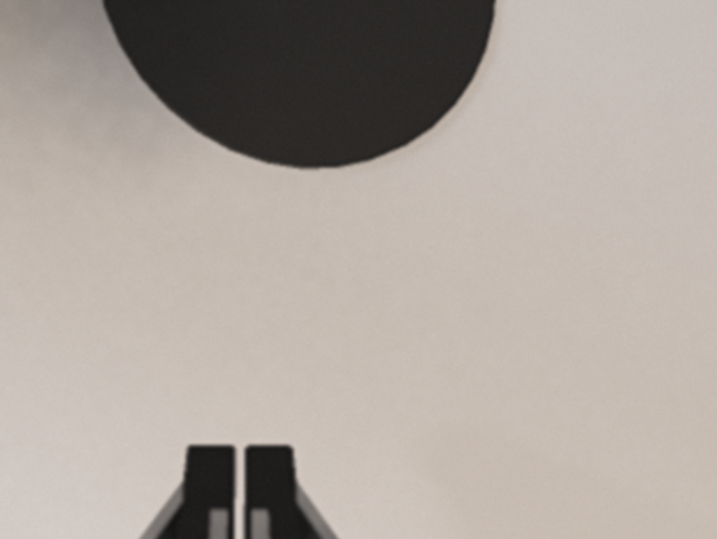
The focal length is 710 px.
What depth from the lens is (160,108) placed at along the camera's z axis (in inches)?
6.09

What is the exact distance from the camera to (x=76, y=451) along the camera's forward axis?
146 millimetres

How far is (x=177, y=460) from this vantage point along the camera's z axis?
154 mm

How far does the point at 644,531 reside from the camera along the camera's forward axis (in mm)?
202

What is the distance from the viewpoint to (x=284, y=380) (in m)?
0.164

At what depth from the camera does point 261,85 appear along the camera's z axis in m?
0.160
